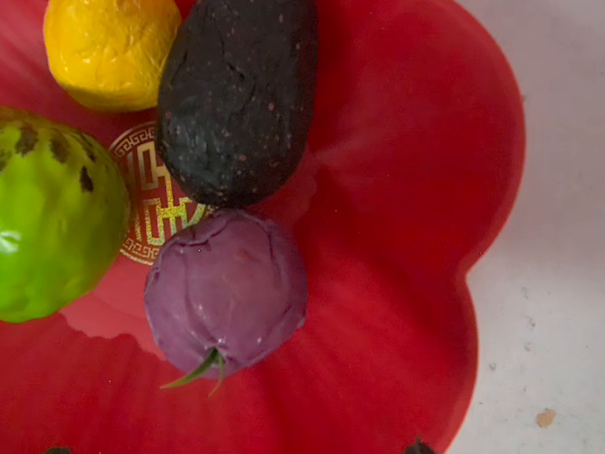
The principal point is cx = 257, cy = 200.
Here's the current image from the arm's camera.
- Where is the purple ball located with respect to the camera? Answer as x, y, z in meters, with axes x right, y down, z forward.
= -0.003, 0.022, 0.146
